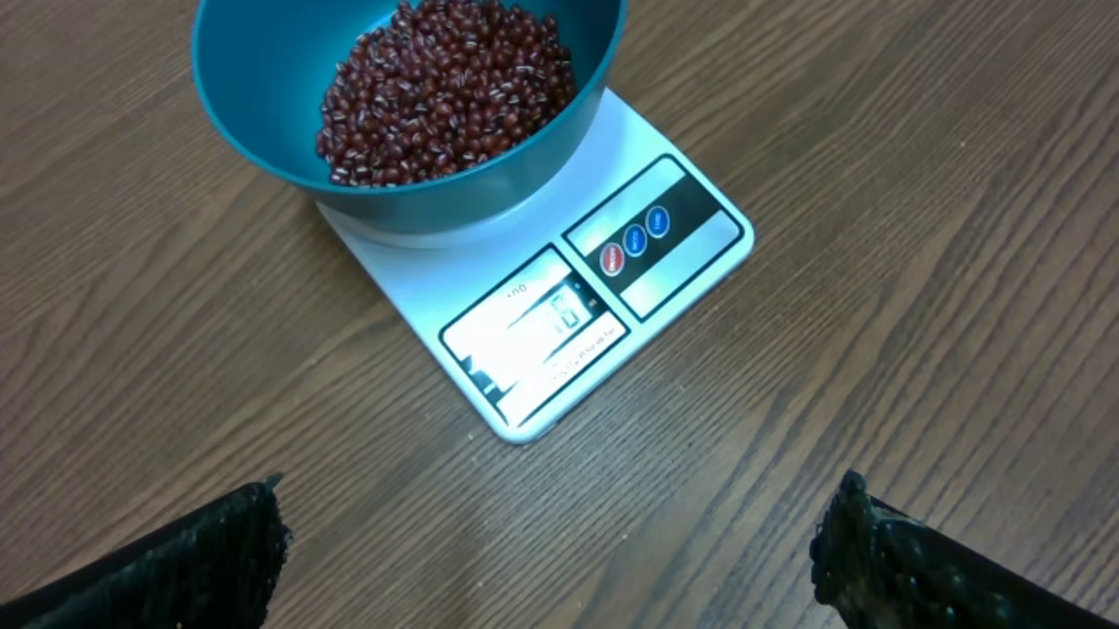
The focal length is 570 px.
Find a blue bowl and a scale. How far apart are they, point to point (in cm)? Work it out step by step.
Blue bowl: at (270, 44), depth ≈ 24.8 cm
Scale: at (534, 294), depth ≈ 25.7 cm
Offset in the image plane ≈ 16.0 cm
Depth offset = 25.7 − 24.8 = 0.9 cm
Distance = √(offset in the image plane² + depth offset²) = √(16.0² + 0.9²) = 16.0 cm
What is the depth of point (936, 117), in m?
0.294
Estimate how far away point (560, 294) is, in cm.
25.7
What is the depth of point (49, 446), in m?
0.271
